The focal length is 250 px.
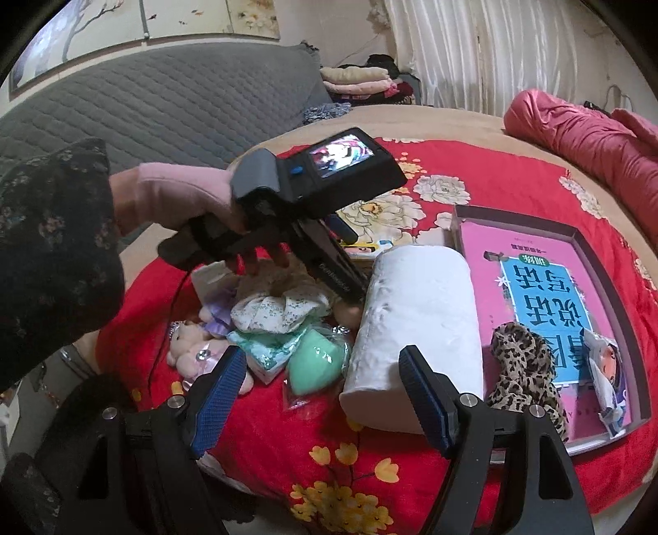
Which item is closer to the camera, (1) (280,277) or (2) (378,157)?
(2) (378,157)

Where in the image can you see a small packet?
(609,383)

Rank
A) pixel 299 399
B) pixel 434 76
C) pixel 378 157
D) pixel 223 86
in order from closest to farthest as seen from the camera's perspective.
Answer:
1. pixel 378 157
2. pixel 299 399
3. pixel 223 86
4. pixel 434 76

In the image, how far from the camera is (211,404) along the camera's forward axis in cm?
7.6

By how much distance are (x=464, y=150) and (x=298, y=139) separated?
0.59 m

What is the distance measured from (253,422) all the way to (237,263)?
0.15m

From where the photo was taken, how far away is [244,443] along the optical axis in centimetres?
17.0

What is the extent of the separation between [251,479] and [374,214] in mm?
371

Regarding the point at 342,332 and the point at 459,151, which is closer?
the point at 342,332

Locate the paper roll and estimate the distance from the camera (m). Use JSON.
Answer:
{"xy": [415, 325], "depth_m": 0.136}

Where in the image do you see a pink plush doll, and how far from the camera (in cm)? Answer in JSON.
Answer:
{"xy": [193, 354], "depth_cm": 20.9}

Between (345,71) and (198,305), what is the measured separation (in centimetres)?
197.8

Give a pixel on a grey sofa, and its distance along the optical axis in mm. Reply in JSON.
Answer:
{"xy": [165, 103], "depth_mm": 520}

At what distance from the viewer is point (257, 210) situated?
0.514 ft

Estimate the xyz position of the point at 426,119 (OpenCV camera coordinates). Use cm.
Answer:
(46.7, -74.6, 92.8)

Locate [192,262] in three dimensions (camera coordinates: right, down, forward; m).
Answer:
(-0.121, -0.017, 0.210)

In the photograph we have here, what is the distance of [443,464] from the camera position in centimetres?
13.0

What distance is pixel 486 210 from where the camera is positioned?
11.33 inches

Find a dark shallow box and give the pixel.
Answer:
(576, 243)

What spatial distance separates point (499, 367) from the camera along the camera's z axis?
0.17 meters

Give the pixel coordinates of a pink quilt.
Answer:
(584, 136)

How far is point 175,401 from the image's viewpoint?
0.07m

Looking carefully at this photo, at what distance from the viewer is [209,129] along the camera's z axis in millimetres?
700
